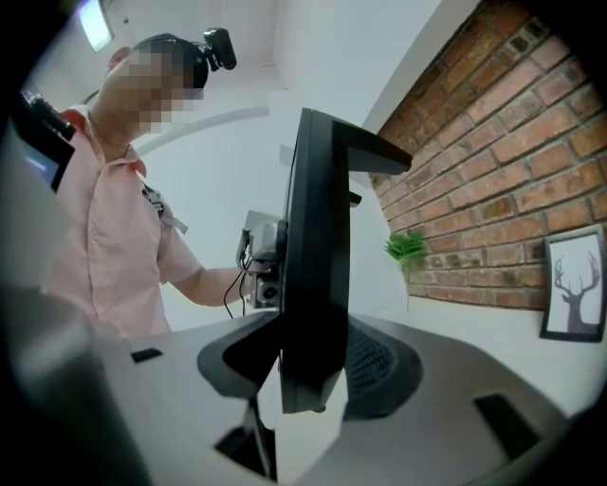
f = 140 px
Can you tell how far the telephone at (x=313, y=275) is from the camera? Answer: 9 cm
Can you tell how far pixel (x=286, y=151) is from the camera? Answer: 66 cm
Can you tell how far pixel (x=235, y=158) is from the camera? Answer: 74 cm
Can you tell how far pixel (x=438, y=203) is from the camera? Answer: 35 cm
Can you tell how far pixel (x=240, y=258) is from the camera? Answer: 19 cm
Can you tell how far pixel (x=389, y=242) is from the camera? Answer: 48 cm
